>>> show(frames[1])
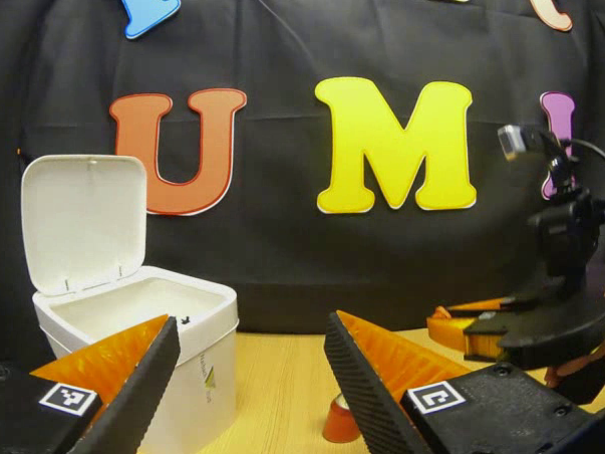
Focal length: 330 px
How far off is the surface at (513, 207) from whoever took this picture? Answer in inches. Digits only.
25.0
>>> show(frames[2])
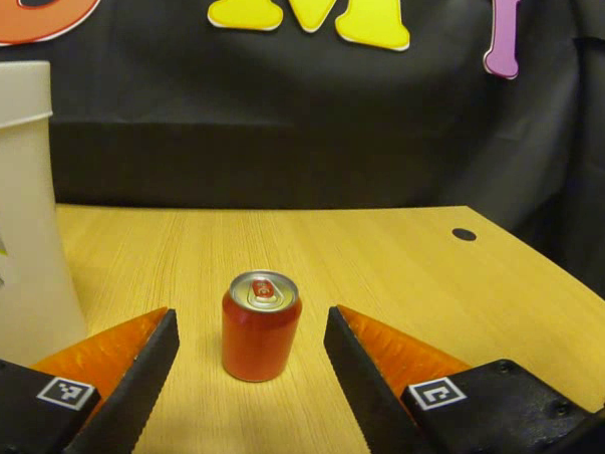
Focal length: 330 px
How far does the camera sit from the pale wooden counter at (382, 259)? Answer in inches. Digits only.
19.2
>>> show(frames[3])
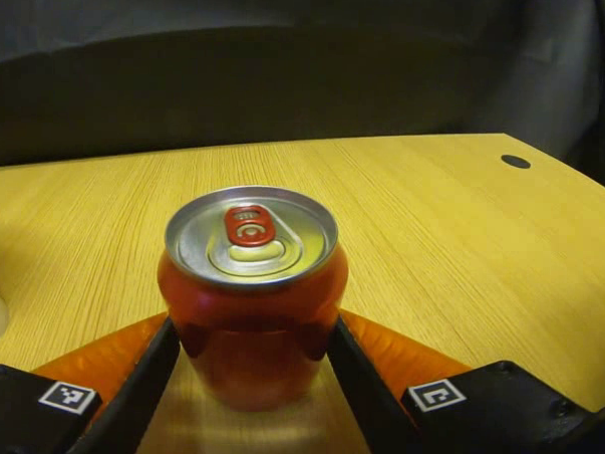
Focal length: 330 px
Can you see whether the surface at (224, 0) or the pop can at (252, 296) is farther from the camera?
surface at (224, 0)
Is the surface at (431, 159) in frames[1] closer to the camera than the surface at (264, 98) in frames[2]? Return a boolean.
false
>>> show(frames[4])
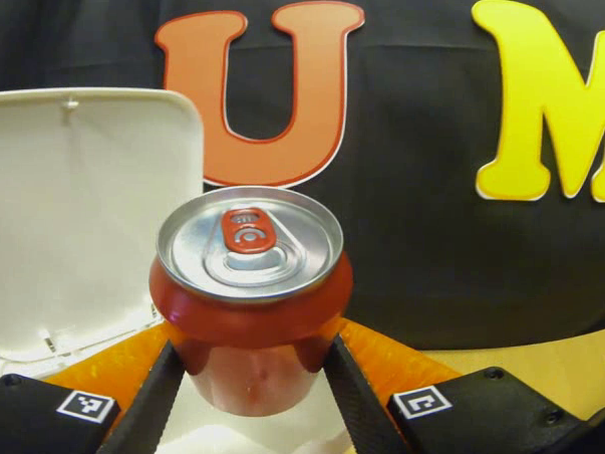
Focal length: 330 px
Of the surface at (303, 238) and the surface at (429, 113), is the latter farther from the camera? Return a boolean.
true
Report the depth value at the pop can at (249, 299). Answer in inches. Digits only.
3.1
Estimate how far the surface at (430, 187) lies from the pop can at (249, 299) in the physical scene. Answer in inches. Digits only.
14.4
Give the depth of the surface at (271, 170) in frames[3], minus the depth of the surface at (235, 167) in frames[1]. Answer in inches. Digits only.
-10.3
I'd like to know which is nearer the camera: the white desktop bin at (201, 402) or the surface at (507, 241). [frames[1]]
white desktop bin at (201, 402)
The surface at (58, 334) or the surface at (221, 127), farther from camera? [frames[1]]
surface at (221, 127)
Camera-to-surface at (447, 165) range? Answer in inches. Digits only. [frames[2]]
25.3
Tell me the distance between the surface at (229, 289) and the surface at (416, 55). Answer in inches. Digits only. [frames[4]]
16.1
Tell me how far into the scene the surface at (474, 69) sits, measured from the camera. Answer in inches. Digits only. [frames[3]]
17.2
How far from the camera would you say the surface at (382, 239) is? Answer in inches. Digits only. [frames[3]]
10.5
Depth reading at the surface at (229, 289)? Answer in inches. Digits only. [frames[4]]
3.2
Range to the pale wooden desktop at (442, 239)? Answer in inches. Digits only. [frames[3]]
10.7
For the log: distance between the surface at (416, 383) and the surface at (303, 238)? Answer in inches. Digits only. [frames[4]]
2.7
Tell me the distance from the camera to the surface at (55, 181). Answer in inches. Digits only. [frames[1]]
11.1
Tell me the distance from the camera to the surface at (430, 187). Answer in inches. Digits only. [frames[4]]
15.4
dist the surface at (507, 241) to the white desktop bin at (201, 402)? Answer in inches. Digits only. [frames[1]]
28.2
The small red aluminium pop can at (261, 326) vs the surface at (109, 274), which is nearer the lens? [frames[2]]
small red aluminium pop can at (261, 326)
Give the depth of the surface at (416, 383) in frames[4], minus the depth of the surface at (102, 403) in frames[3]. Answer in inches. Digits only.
0.9
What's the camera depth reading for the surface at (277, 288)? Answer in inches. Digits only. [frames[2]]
9.3
